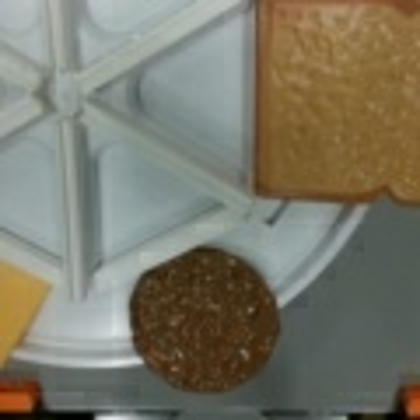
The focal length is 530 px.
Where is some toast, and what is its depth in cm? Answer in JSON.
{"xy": [337, 82], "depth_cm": 20.3}
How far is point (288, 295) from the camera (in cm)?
25.2
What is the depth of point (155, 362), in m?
0.261
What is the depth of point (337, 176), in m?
0.216
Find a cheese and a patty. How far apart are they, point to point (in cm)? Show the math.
Cheese: pixel (22, 295), depth ≈ 25.3 cm
Patty: pixel (204, 320), depth ≈ 25.4 cm
Offset across the image ≈ 8.7 cm
Depth offset = 25.4 - 25.3 = 0.1 cm
Total distance = sqrt(offset across the image^2 + depth offset^2) = sqrt(8.7^2 + 0.1^2) = 8.7 cm
